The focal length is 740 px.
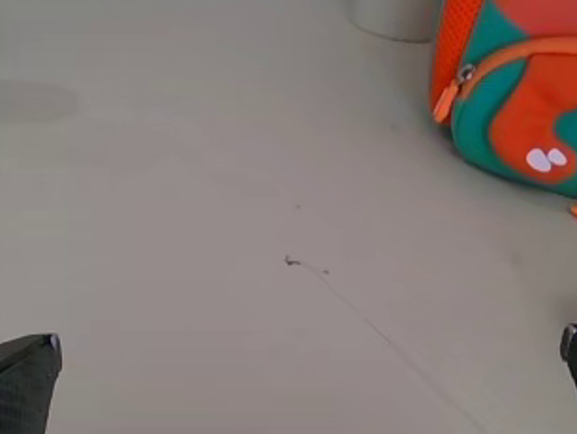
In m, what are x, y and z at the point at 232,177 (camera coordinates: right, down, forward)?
(-0.029, -0.019, 0.380)

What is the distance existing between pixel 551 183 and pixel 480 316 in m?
0.116

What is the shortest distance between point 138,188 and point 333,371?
140 mm

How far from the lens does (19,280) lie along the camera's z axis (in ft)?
0.944

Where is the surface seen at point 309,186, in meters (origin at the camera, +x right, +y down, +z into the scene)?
(0.010, -0.015, 0.384)

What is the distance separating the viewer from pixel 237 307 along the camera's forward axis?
29.8 centimetres

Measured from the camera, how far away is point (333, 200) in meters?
0.378

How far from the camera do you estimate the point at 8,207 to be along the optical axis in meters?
0.327

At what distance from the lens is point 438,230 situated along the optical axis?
37.1 centimetres

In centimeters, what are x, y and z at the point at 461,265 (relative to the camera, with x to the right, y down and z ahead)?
(8.0, 2.3, 34.8)

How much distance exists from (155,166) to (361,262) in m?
0.118

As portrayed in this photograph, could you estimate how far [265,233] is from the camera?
1.130 ft

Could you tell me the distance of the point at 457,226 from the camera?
1.231 ft

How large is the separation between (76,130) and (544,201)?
256 mm

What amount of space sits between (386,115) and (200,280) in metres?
0.210

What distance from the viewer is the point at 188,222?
0.341 m

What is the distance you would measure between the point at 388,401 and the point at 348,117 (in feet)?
0.755

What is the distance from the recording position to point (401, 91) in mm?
506
